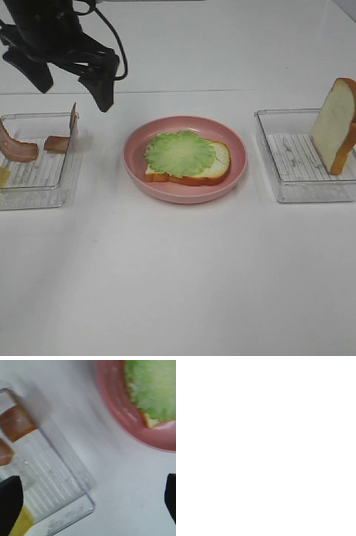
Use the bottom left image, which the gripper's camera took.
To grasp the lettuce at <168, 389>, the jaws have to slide right.
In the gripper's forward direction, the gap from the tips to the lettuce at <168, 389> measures 14.7 centimeters.
